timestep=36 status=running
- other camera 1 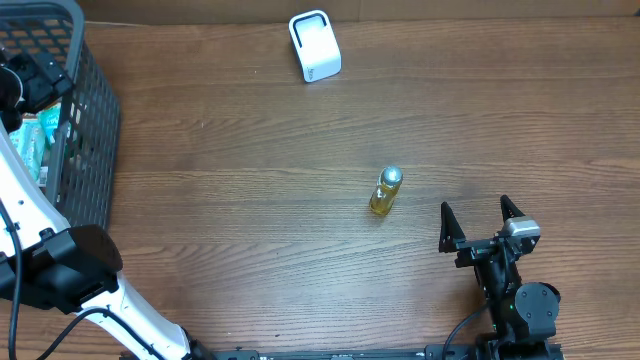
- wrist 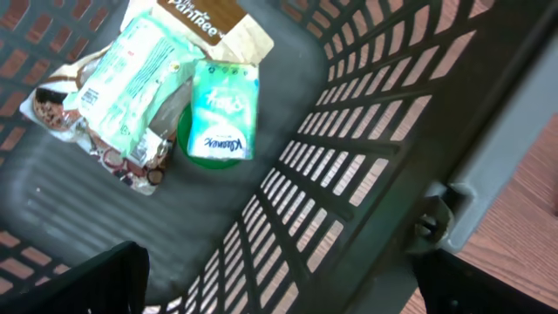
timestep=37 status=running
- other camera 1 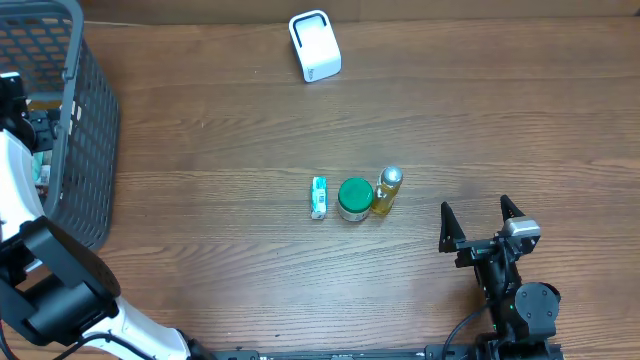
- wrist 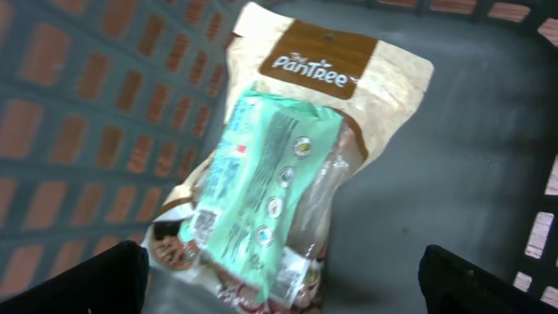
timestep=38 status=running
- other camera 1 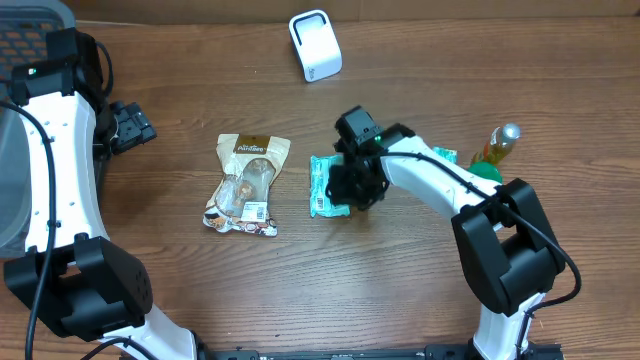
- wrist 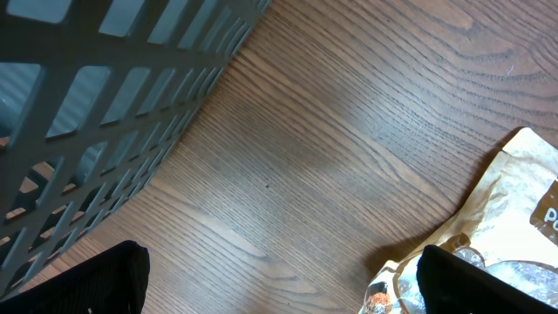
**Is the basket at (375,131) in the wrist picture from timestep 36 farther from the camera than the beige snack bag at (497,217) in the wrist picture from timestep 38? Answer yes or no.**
No

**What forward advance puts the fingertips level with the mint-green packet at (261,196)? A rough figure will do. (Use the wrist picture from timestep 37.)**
About 7 centimetres

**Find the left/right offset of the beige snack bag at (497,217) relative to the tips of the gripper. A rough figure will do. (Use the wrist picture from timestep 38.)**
Right: 18 centimetres

